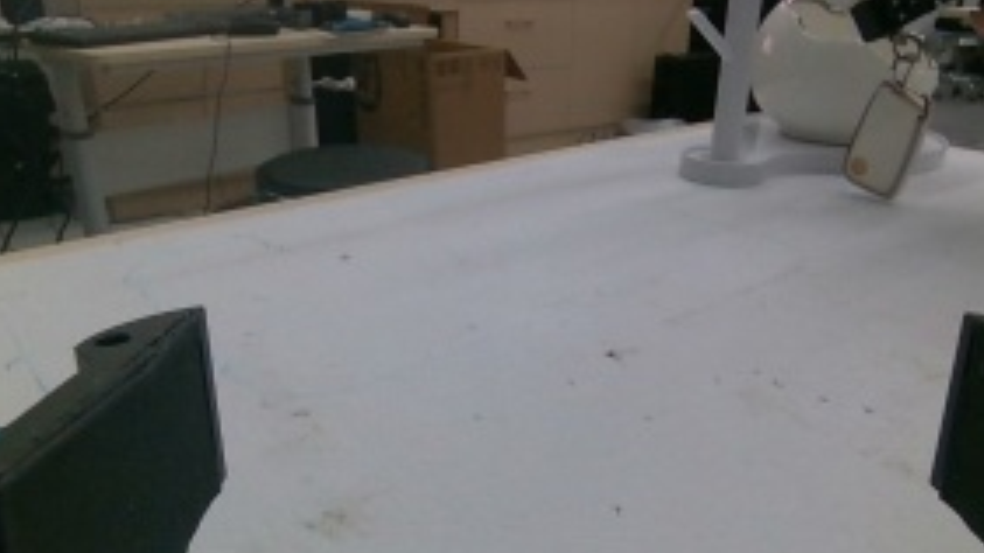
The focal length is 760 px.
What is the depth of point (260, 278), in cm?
35.5
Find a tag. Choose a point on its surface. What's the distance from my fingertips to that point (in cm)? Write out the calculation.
Where the fingertips would meet: pixel (565, 351), depth: about 11.4 cm
Tag: pixel (894, 117), depth: about 47.4 cm
Ahead = object depth - fingertip depth = 47.4 - 11.4 = 36.0 cm
Right of the fingertips: about 23.7 cm
Down from the fingertips: about -12.3 cm
Total distance = sqrt(ahead^2 + right^2 + down^2) = sqrt(36.0^2 + 23.7^2 + (-12.3)^2) = 44.8 cm
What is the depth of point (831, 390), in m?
0.267
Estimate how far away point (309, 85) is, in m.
2.168
